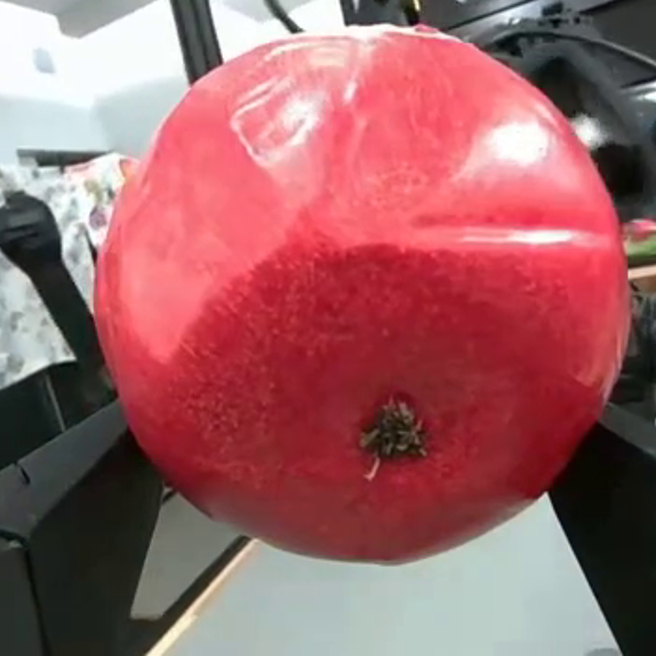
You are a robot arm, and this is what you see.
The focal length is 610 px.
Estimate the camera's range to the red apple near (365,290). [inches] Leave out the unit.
2.6
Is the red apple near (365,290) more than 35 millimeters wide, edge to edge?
Yes.
